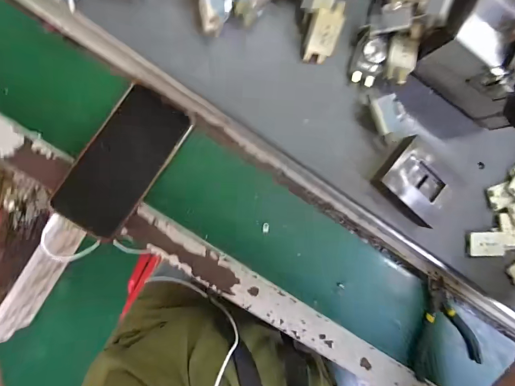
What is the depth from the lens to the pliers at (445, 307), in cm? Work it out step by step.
Edge pixels: (428, 277), (427, 377)
Physical size parallel to the image plane ≈ 12.7 cm
Size in the image = √((428 − 427)² + (377 − 277)²) = 100 px
Focal length ≈ 320 px
Depth = focal length × physical size ÷ size in the image = 320 × 12.7 ÷ 100 = 40.6 cm
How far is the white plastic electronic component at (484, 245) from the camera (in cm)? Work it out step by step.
Edge pixels: (468, 244), (505, 244)
Physical size parallel to the image plane ≈ 4.3 cm
Size in the image = 505 − 468 = 37 px
Depth = focal length × physical size ÷ size in the image = 320 × 4.3 ÷ 37 = 37.2 cm
